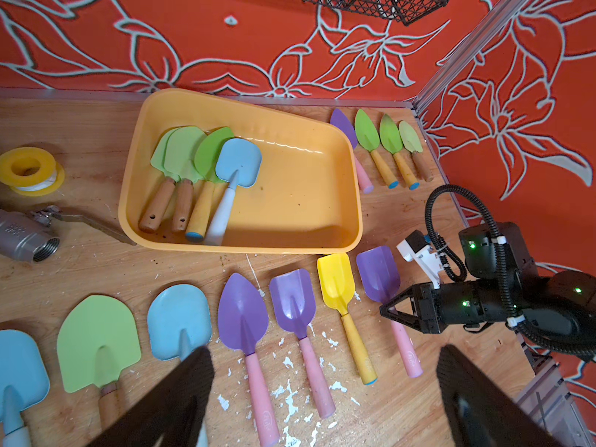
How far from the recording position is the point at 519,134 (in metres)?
0.539

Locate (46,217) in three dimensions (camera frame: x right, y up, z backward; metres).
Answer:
(-0.318, 0.008, -0.354)

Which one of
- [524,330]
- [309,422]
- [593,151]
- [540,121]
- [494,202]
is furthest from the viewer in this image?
[494,202]

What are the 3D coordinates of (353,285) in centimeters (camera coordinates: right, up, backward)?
(10.5, -10.7, -45.7)

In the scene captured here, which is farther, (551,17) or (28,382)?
(551,17)

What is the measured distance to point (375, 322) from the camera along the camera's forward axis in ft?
1.513

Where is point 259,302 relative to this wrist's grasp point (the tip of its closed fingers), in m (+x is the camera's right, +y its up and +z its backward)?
(-0.068, -0.068, -0.308)

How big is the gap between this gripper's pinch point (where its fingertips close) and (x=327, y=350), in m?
0.359

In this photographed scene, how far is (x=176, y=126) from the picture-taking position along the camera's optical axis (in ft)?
1.475

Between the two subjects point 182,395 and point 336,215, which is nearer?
point 182,395

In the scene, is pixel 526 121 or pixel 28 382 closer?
pixel 28 382

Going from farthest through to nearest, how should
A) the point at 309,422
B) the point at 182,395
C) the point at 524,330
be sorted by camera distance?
the point at 309,422, the point at 524,330, the point at 182,395

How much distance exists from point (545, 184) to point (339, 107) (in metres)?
0.509

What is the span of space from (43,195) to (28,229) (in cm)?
7.4

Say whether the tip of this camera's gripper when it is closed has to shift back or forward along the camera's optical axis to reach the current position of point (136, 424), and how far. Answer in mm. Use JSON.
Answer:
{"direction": "back", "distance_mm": 29}

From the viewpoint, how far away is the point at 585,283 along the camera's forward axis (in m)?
0.250

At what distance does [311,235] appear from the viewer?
48.1 centimetres

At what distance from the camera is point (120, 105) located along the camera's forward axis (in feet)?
1.496

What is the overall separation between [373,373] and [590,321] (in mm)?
280

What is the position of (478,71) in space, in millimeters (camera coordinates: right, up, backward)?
(475, 374, -600)

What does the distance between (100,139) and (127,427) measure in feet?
1.585

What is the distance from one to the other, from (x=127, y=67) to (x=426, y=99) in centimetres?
76.4

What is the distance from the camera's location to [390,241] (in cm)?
53.3

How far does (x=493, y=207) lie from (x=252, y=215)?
63.1 cm

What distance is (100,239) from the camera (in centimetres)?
38.3

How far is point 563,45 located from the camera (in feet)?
1.448

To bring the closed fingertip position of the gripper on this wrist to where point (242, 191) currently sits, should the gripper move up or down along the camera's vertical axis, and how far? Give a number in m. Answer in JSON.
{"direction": "up", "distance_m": 0.103}
